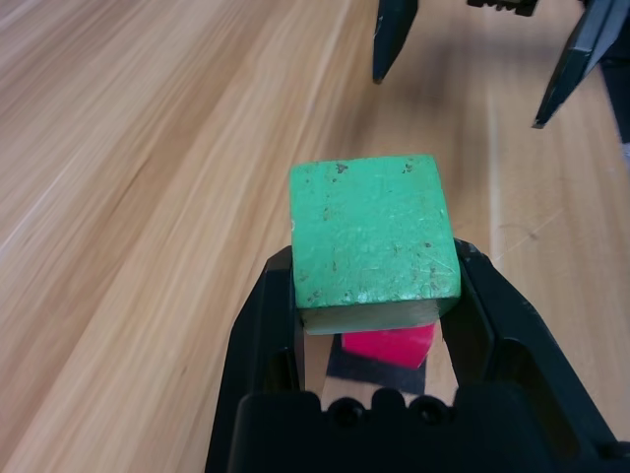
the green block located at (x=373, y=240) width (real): 0.039 m
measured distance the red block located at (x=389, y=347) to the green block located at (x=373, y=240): 0.102 m
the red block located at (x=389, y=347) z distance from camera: 0.181 m
